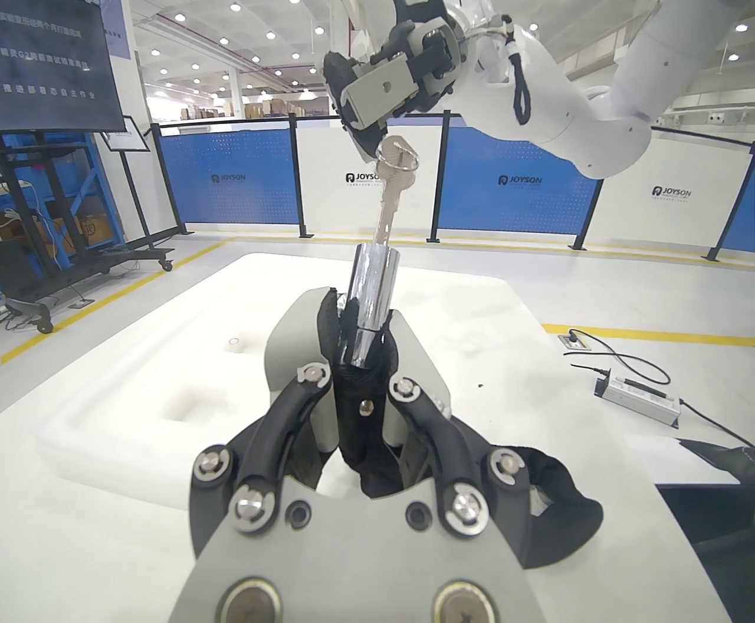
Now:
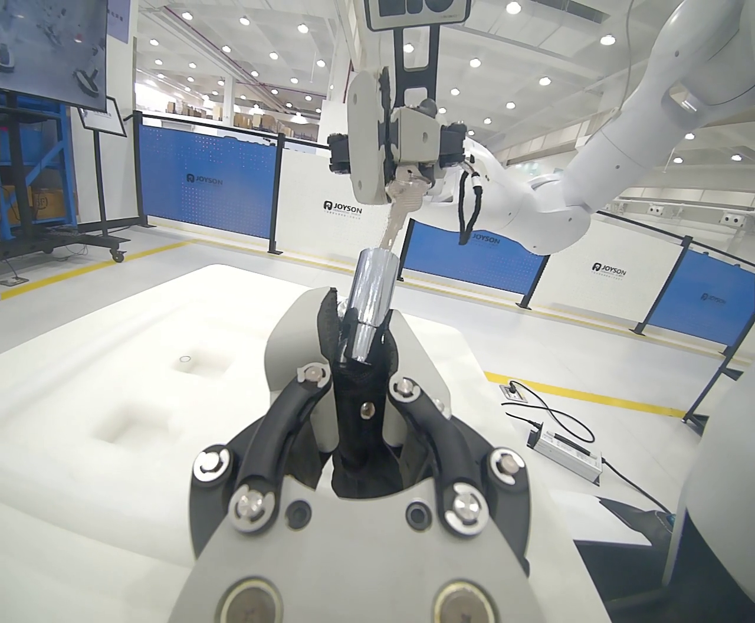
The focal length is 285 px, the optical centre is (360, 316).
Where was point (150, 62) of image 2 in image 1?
[156, 74]
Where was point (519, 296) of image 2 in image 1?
[571, 237]
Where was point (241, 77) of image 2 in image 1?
[243, 66]
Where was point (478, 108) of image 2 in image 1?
hidden
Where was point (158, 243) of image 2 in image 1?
[199, 247]
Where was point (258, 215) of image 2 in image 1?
[284, 202]
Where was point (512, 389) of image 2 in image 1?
[572, 338]
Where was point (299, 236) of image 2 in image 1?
[327, 215]
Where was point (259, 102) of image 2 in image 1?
[265, 87]
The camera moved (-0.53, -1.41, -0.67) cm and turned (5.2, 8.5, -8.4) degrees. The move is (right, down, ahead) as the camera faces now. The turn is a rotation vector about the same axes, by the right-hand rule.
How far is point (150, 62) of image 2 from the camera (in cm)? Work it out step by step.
Same point in image 1: (156, 74)
Lens distortion: too large to triangulate
Estimated depth ≈ 365.7 cm
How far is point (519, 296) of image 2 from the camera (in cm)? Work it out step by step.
Same point in image 1: (571, 237)
Lens distortion: small
Without the rotation = (571, 237) rotated by (-5.2, -8.5, 8.4) degrees = (515, 295)
Parallax in x = 515 - 519 = -4 px, too small to triangulate
Estimated depth ≈ 315.6 cm
